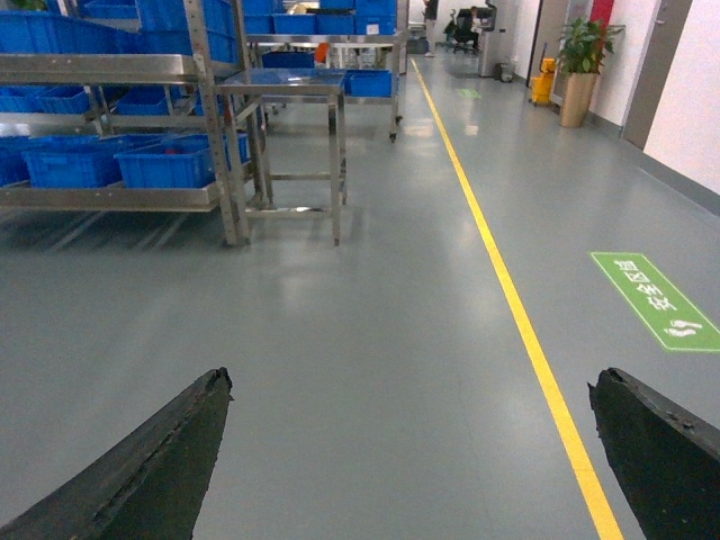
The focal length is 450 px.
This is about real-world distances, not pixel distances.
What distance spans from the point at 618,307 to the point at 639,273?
0.374 meters

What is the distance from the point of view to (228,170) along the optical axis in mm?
2325

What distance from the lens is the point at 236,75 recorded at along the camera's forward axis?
223.1 centimetres

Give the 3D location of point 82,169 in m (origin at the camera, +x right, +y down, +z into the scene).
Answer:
(-1.305, -0.509, 2.064)

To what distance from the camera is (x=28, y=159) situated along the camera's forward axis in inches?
80.48

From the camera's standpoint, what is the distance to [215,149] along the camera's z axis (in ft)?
6.775

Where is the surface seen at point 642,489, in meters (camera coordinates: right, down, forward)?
(0.052, 0.040, 0.085)

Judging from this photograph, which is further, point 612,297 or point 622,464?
point 612,297

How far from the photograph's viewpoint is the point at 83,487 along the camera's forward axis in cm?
6.6

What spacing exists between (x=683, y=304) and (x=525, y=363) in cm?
87.7

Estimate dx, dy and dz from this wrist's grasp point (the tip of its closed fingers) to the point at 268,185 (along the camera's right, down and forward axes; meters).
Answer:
(-0.626, -0.615, 2.716)

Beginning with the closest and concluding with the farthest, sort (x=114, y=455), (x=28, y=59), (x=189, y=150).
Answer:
(x=114, y=455), (x=28, y=59), (x=189, y=150)

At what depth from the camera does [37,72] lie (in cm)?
178.0

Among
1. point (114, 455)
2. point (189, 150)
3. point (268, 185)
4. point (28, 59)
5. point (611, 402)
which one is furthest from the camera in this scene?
point (268, 185)

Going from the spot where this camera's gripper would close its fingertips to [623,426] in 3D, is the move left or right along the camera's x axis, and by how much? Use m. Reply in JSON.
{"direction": "right", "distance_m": 0.042}

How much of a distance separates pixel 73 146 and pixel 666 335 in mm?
2909

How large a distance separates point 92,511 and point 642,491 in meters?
0.093

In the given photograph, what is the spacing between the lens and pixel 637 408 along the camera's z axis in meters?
0.086

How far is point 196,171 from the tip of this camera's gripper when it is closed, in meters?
2.156

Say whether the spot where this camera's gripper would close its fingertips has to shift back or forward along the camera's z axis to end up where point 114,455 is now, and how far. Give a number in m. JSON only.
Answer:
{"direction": "back", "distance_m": 0.029}

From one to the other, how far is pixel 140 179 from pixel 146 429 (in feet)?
7.364

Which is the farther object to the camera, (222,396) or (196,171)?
(196,171)

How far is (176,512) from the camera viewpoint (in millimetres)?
78

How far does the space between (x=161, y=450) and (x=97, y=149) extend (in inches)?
112.19

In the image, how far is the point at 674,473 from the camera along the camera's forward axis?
0.256 ft

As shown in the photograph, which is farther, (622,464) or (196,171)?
(196,171)

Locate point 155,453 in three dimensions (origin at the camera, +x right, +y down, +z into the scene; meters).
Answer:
(-0.034, 0.028, 0.072)
